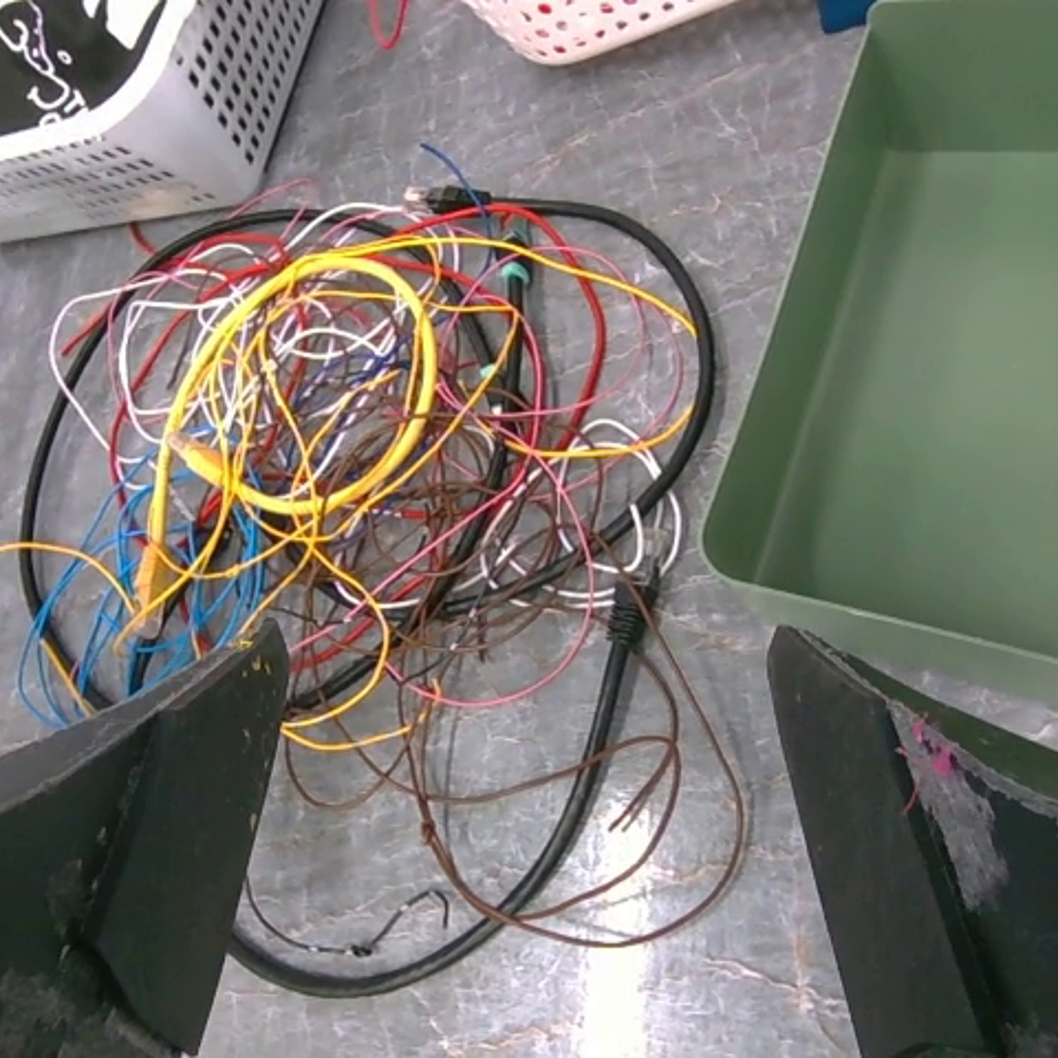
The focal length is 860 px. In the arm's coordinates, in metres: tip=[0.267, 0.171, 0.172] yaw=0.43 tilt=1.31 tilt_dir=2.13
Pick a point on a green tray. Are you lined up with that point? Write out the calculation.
Green tray: at (986, 483)
Where the gripper would land if it went straight down: (741, 769)
Error right in the image ≈ 0.089 m
Error up in the image ≈ 0.083 m
Image right, in the arm's axes = (cos(yaw), sin(yaw)) = (cos(0.43), sin(0.43)) = (0.909, 0.417)
Image up, in the arm's axes = (-sin(yaw), cos(yaw)) = (-0.417, 0.909)
Move = error right · image right + error up · image up = 0.089 · (0.909, 0.417) + 0.083 · (-0.417, 0.909) = (0.046, 0.113) m
Target = tip + move = (0.267, 0.171) + (0.046, 0.113) = (0.313, 0.284) m
Length of the move = √(0.046² + 0.113²) = 0.122 m
Lined up (within 0.02 m)? 0.122 ≥ 0.02, so no
